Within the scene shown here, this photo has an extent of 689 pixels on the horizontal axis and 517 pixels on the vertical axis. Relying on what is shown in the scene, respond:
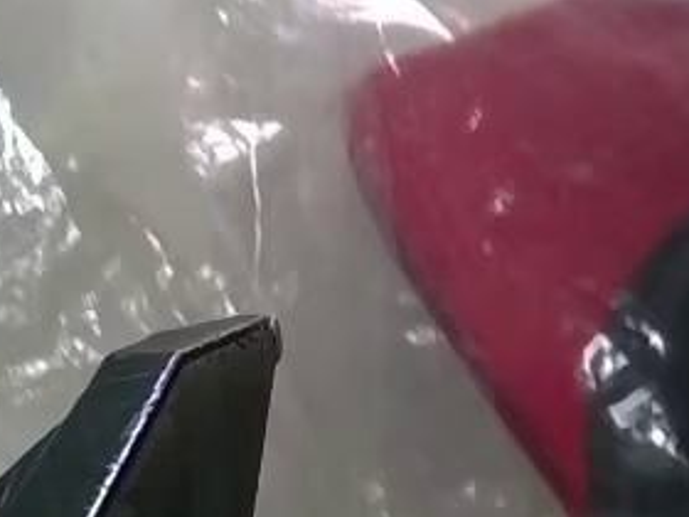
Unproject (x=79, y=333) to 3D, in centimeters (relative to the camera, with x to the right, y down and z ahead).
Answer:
(-4.3, 1.3, 16.9)

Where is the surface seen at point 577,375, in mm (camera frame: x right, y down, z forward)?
(35, 17, 141)

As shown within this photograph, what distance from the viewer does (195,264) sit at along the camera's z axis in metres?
0.176

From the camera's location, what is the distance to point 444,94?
17.1cm

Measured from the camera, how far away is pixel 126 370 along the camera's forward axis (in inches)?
3.10

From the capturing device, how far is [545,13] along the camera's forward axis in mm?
177

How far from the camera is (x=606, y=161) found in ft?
0.514

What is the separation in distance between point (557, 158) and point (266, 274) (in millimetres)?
55

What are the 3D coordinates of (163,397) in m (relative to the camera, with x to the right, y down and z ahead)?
(-0.013, 0.010, 0.074)

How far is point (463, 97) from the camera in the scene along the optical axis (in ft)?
0.558

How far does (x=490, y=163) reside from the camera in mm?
162

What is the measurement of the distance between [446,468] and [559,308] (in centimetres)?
3.2

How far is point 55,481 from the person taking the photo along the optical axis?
67 mm

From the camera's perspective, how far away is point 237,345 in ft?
0.300
